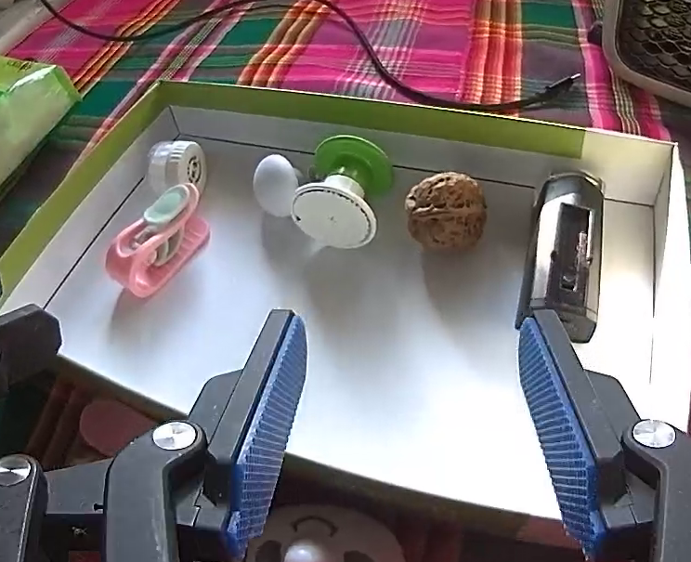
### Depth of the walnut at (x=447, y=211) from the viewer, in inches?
8 in

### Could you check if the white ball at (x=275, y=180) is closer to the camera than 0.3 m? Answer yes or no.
yes

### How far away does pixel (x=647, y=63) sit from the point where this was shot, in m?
0.24 m

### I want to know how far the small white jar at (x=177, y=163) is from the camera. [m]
0.23 m

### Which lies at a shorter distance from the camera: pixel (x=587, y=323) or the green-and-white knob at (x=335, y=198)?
pixel (x=587, y=323)

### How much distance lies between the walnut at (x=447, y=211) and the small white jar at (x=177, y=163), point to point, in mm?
116 mm

